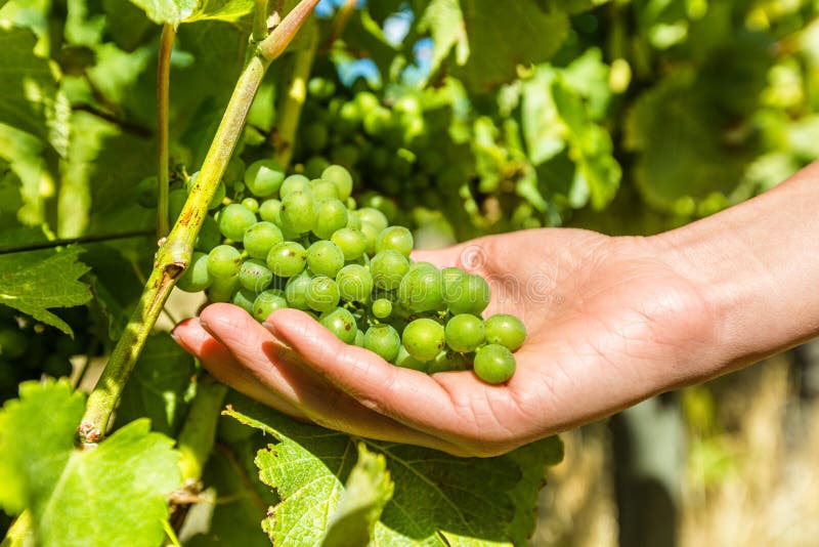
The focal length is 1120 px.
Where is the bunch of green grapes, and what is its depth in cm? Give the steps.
Location: (343, 274)
Endpoints: (171, 194), (512, 350)
Span in pixels = √((512 − 171)² + (350 − 194)²) = 375 px
Actual span ≈ 11.8 cm
Distance from the camera = focal length × actual span / span in pixels = 1120 × 11.8 / 375 = 35.2 cm
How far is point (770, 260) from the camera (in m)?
0.36
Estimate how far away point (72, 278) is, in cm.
33.8
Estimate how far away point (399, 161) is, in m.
0.46
